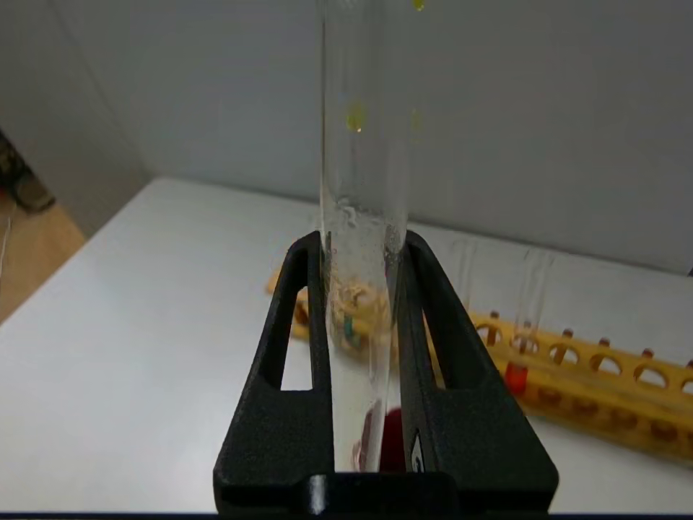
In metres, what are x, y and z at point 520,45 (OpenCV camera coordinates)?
(0.154, -0.191, 0.427)

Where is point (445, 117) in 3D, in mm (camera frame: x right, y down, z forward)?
(105, -153, 512)

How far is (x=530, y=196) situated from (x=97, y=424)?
1.761 ft

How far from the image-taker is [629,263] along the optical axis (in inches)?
21.40

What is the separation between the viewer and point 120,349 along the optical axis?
555 mm

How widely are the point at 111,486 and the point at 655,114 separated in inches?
23.78

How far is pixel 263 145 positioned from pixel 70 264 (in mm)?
343

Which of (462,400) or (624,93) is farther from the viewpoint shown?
(624,93)

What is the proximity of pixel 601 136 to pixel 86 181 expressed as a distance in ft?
3.081

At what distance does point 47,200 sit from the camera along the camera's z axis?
223.3 centimetres

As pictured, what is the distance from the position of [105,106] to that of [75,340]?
397 mm

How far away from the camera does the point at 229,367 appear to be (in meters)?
0.519

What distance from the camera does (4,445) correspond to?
480 millimetres

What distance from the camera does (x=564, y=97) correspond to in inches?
17.48

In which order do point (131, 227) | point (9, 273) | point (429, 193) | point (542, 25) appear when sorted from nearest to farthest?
1. point (542, 25)
2. point (429, 193)
3. point (131, 227)
4. point (9, 273)

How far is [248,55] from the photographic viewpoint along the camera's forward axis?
1.841ft

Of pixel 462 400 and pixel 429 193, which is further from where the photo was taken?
pixel 429 193

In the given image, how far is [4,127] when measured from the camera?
946 millimetres

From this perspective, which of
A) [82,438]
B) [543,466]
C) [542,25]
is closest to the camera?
[543,466]

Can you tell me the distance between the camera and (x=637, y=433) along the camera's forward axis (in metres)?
0.405

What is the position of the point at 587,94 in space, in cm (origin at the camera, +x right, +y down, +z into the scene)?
(21.5, -14.8, 43.2)

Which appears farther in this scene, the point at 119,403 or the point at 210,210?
the point at 210,210

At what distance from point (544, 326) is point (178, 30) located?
0.553 metres
